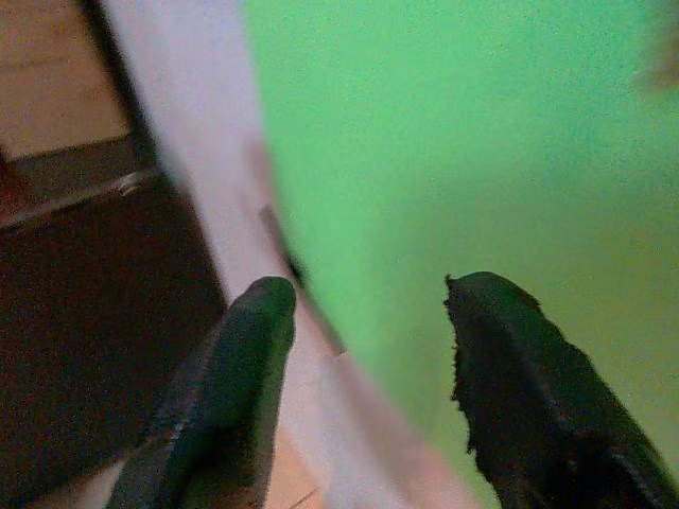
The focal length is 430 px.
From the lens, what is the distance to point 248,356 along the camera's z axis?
0.068 m

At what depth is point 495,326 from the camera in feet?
0.253

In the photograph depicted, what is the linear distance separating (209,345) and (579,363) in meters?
0.059

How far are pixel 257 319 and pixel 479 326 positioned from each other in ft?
0.141

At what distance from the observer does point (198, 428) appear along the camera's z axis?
5.7 cm

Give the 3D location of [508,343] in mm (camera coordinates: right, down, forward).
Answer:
(29, 15, 72)

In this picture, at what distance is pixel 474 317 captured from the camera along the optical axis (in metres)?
0.086

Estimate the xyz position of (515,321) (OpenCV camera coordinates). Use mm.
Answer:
(31, 12, 74)

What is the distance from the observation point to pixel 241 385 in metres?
0.063

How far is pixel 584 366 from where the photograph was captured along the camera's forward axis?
0.218ft

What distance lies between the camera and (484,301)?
8.2 cm

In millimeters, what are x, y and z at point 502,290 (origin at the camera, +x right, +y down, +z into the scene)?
(33, 8, 85)

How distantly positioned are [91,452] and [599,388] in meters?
0.989

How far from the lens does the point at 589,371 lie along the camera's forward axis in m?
0.066

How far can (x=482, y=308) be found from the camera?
83 millimetres
